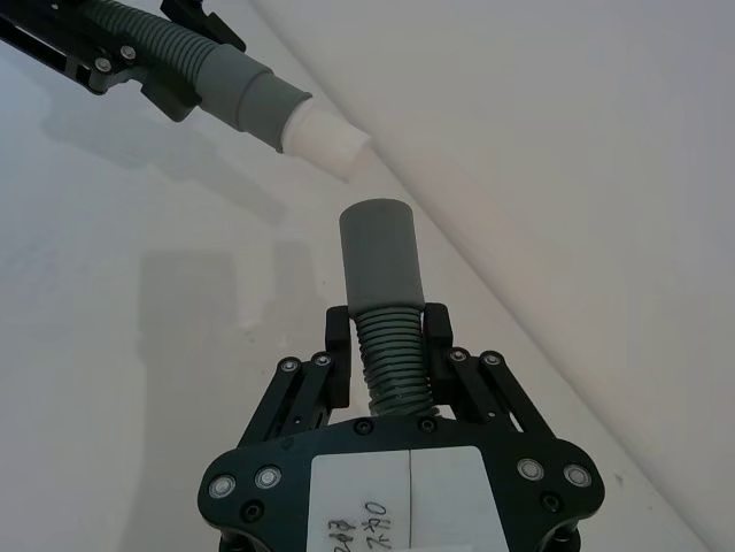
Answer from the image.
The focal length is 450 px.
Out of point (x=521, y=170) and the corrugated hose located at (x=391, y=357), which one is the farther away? point (x=521, y=170)
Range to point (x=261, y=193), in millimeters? 300 millimeters
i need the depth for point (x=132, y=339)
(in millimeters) 221 millimeters
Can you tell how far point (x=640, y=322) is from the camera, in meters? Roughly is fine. 0.35 meters
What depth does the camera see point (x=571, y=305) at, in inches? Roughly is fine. 15 inches
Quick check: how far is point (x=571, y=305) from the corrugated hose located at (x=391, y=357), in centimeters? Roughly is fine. 28 centimeters
